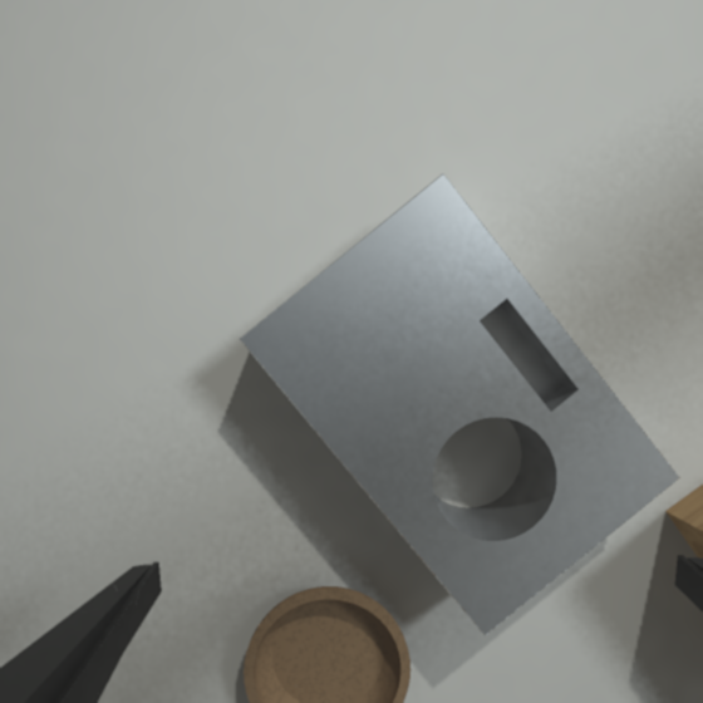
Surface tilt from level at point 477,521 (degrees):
90
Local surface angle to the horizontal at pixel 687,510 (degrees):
90
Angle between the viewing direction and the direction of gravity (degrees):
3
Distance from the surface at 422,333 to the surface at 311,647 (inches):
5
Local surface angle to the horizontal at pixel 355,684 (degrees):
0
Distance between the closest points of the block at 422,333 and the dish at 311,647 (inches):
1
